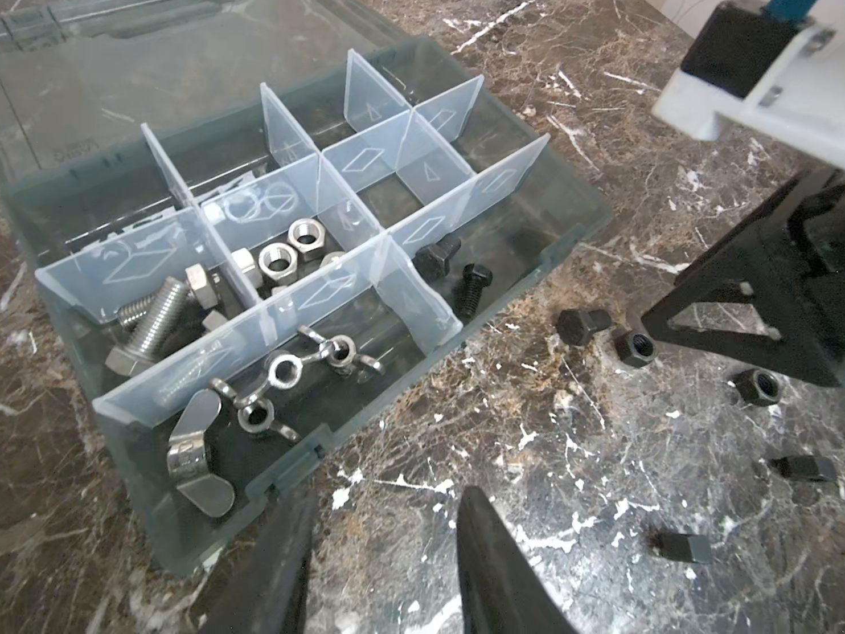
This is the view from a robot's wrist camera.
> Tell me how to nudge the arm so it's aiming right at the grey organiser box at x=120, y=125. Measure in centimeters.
19.3 centimetres to the left, 6.3 centimetres up.
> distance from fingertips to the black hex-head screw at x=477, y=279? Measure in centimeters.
17.7 centimetres.
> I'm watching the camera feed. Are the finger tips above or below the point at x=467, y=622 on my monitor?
Above.
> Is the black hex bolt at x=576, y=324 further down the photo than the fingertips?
No.
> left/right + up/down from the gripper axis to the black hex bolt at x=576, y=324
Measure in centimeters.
12.7 centimetres to the right, 4.5 centimetres down.
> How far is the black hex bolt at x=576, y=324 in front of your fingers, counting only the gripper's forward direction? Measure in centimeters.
15.3 centimetres.
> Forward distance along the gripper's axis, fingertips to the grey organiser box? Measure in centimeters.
23.9 centimetres.
